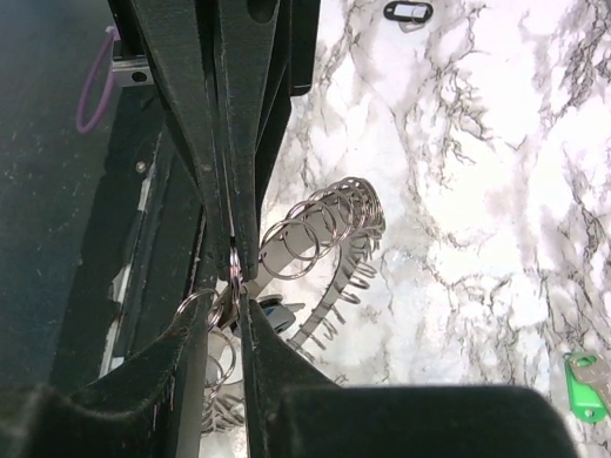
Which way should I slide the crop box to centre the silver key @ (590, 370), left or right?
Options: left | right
right

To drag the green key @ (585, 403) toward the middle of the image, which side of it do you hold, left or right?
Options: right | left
left

